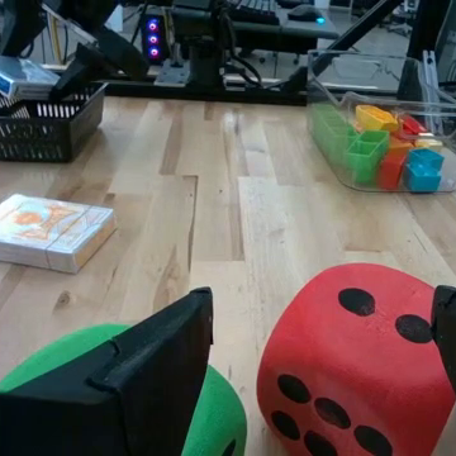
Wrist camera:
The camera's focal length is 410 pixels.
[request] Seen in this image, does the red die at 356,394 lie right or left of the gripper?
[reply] right
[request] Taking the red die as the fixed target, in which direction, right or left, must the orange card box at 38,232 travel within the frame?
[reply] right
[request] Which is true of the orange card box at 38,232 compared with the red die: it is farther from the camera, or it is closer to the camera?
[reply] farther
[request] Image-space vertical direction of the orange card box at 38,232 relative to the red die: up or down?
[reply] up
